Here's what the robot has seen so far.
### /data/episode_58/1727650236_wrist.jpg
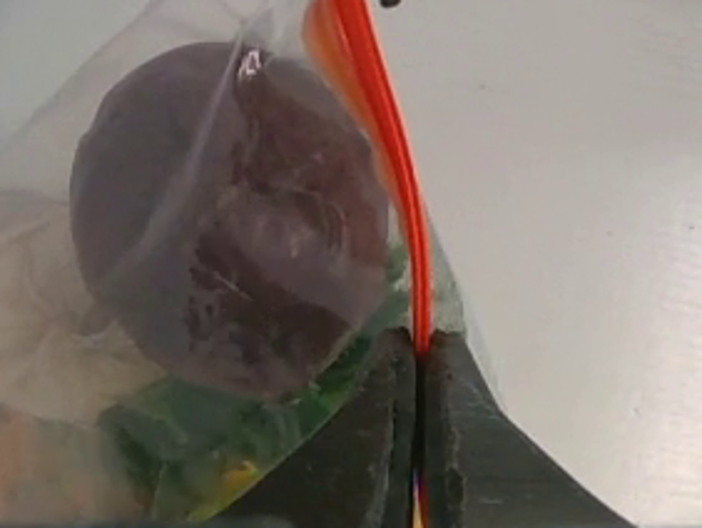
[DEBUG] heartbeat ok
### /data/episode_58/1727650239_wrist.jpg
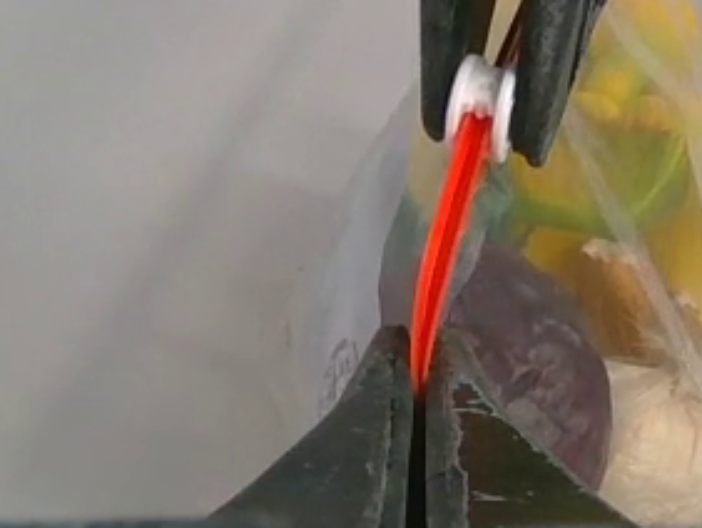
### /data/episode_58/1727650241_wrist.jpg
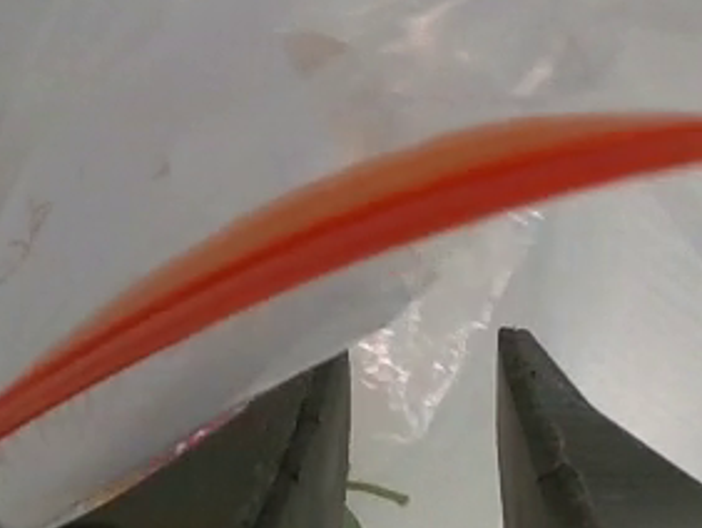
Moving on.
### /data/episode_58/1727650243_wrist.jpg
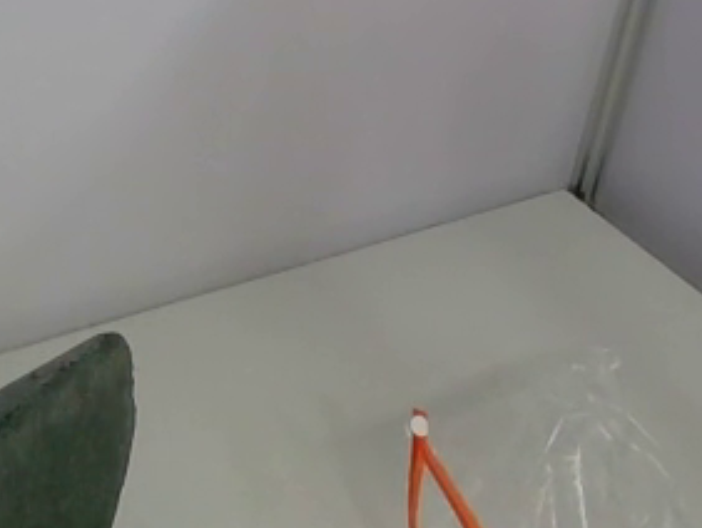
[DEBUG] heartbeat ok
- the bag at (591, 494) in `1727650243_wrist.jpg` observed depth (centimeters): 80.1
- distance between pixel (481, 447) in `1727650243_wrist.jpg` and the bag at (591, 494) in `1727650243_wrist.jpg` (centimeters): 10.0
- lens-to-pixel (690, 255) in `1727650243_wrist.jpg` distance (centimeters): 112.6
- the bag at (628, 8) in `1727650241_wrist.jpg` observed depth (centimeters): 27.0
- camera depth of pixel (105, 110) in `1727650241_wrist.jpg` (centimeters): 22.6
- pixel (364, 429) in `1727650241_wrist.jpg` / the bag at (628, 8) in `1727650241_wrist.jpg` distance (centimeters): 14.1
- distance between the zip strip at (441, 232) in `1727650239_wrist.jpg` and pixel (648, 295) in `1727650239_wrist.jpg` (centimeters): 7.7
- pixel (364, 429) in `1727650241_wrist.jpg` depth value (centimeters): 23.1
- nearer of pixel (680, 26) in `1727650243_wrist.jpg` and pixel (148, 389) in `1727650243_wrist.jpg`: pixel (148, 389) in `1727650243_wrist.jpg`
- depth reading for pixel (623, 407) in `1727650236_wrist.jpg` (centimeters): 35.1
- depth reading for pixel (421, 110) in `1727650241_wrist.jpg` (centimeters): 24.5
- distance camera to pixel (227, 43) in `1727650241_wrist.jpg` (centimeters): 23.6
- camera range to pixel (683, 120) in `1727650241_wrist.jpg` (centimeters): 26.6
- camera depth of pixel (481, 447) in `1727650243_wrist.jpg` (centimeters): 83.2
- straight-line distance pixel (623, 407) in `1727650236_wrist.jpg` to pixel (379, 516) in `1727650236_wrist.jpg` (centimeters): 29.0
